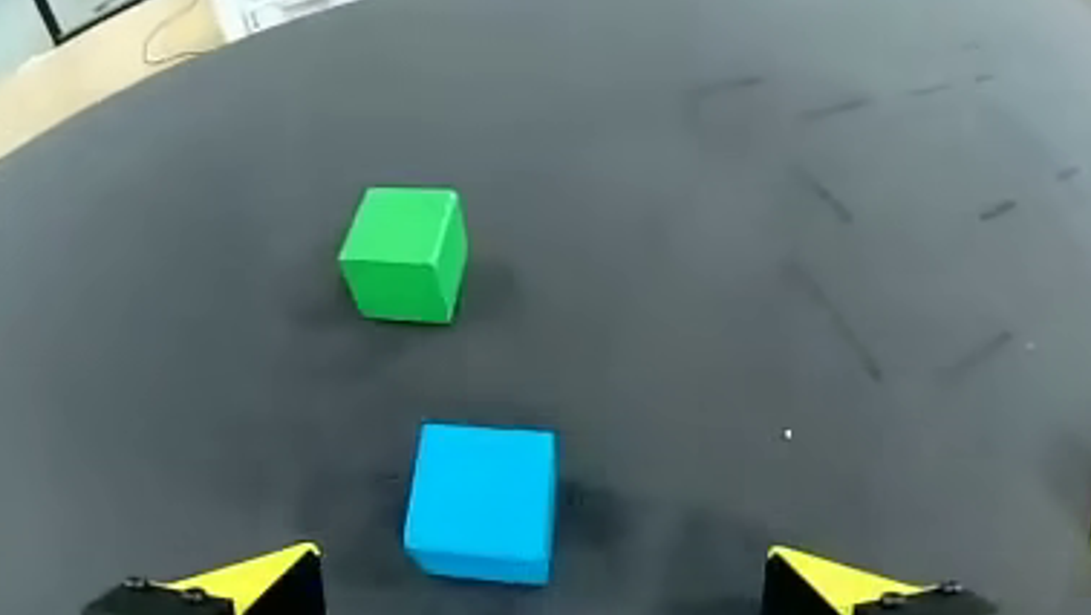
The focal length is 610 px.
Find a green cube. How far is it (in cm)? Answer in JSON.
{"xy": [408, 241], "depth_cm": 17.0}
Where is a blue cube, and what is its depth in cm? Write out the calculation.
Position in the image: (486, 480)
Edge pixels: (412, 499), (553, 509)
Size in the image = sqrt((553 - 412)^2 + (509 - 499)^2) = 141 px
True size: about 3.0 cm
Distance = focal length * true size / size in the image = 610 * 3.0 / 141 = 13.0 cm
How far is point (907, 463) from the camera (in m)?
0.155
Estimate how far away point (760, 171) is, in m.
0.225
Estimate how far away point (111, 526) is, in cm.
14.8
